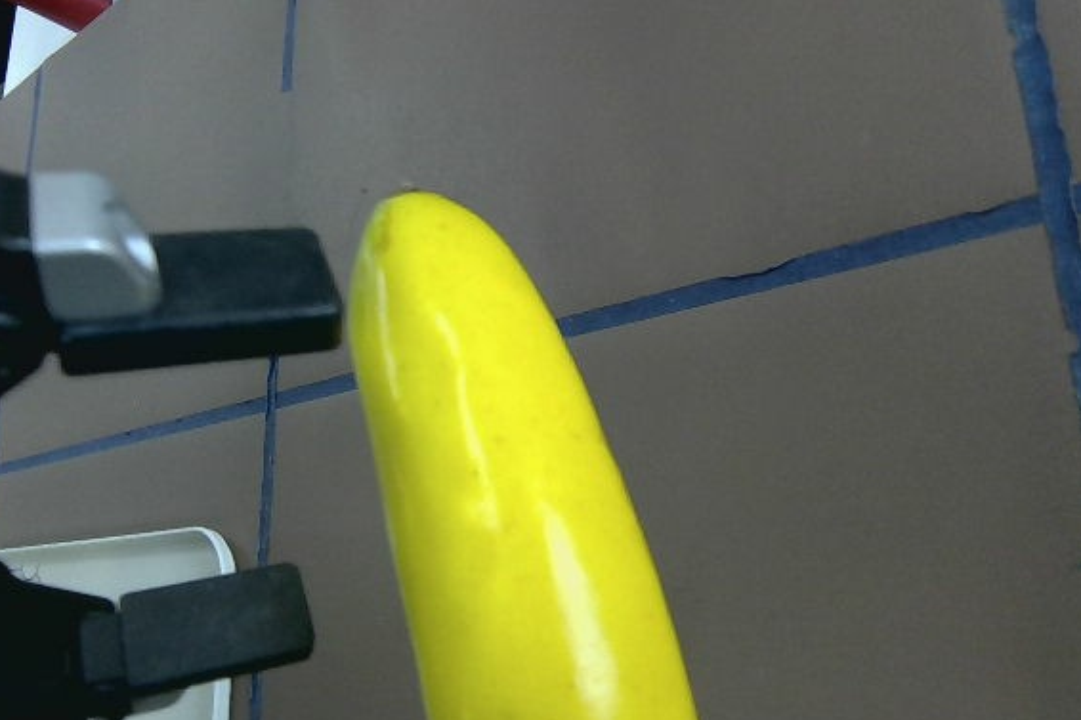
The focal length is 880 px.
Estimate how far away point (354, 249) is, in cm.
49.7
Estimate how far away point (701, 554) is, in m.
0.330
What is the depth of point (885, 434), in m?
0.296
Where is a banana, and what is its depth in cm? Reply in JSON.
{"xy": [554, 680], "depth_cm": 11.9}
